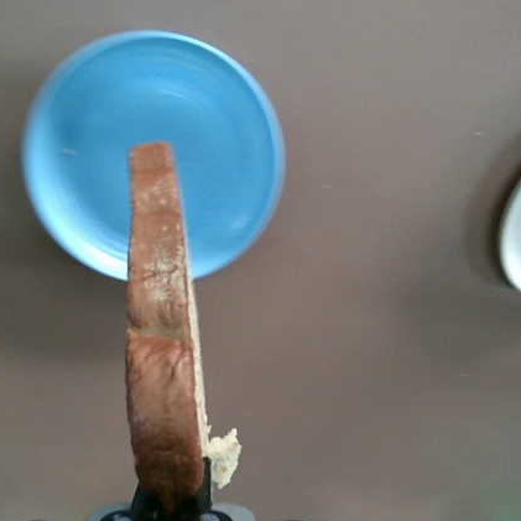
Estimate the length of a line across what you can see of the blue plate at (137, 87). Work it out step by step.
Physical size ≈ 20.2 cm
Edge pixels: (22, 158), (283, 150)
Size in the image = √((283 - 22)² + (158 - 150)²) = 261 px
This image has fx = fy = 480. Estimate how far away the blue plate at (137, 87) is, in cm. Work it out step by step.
Depth = focal length · physical size / size in the image = 480 · 20.2 / 261 = 37.1 cm
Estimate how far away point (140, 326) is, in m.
0.11
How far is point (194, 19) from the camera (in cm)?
35.1
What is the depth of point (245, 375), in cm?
53.8
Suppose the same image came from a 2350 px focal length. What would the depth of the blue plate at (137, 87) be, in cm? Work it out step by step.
Depth = focal length · physical size / size in the image = 2350 · 20.2 / 261 = 181.9 cm
